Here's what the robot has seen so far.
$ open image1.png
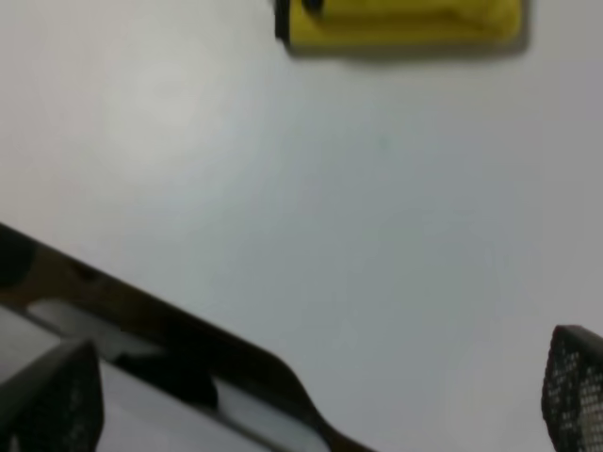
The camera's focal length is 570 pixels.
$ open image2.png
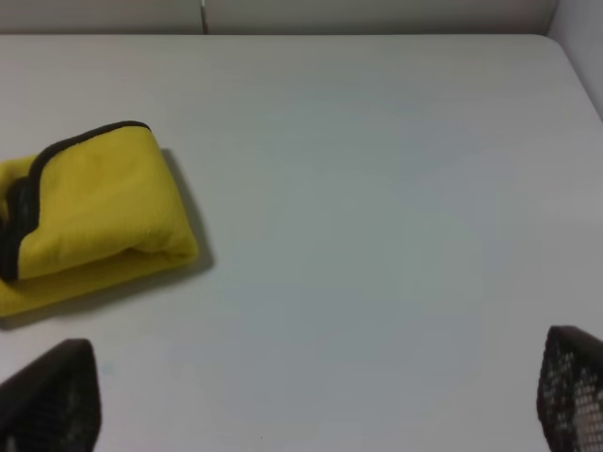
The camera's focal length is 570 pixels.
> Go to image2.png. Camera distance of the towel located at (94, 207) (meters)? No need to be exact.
Somewhere near 0.43m.
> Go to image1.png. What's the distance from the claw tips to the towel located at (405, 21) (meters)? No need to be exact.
Around 0.31m to the towel located at (405, 21).
